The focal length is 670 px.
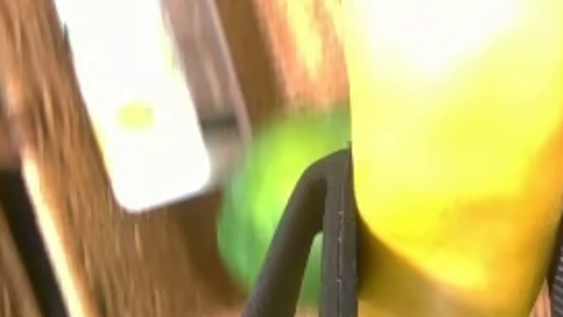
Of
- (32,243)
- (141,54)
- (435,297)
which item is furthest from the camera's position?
(32,243)

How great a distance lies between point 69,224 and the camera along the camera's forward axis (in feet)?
0.765

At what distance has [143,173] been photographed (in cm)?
23.7

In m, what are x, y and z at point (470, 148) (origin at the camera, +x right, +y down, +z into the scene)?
(0.027, -0.002, 0.093)

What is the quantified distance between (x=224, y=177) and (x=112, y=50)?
0.179ft

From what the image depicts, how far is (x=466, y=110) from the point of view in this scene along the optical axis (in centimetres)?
9.0

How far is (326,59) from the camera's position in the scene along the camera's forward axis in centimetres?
25.1

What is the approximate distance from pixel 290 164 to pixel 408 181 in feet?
0.313

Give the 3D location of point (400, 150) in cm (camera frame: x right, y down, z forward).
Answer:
(1.8, -0.1, 9.8)

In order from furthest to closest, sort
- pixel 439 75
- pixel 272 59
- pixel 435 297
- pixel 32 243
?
pixel 32 243
pixel 272 59
pixel 435 297
pixel 439 75

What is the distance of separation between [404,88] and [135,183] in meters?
0.161

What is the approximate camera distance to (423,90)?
9.1 centimetres

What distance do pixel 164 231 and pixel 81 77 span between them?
0.209 ft

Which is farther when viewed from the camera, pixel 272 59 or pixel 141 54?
pixel 272 59

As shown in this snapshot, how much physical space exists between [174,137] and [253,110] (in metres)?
0.040

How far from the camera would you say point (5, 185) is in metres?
0.325

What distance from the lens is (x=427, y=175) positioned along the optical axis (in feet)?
0.323

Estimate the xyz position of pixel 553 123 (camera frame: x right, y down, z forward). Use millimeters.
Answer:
(38, -5, 91)

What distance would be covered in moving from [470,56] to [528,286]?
4.7 cm

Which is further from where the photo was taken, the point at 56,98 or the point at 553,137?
the point at 56,98

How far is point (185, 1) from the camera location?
0.241 metres

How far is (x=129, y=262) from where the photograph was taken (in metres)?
0.248

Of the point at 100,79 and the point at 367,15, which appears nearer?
the point at 367,15
